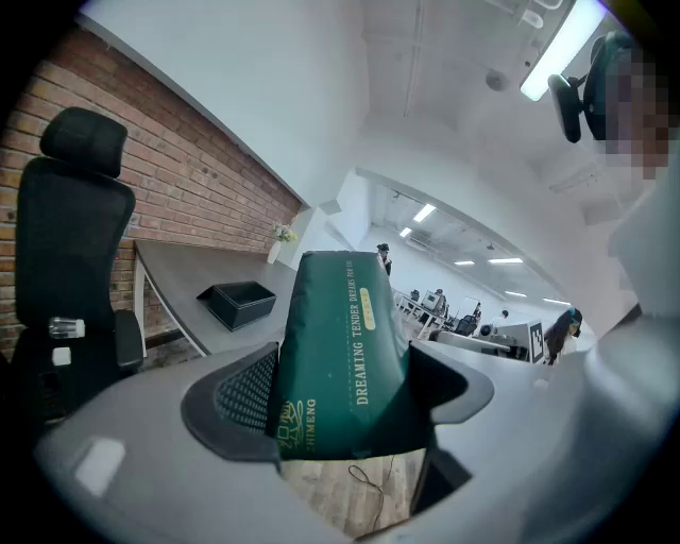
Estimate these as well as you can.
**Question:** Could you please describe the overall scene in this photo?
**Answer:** A gripper is holding a green packet in a bright indoor space that looks like an office. To the left there is a black chair and a desk beside a wall, and further back there are more desks and a few people under ceiling lights.

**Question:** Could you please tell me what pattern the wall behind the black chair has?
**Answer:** A brick pattern

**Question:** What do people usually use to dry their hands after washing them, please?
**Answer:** A towel

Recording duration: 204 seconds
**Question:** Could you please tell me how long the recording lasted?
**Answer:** 204 seconds

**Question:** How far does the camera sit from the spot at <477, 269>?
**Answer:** 4.73 m

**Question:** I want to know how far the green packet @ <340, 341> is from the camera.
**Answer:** 0.10 m

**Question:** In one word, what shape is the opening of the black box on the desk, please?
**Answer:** Rectangular

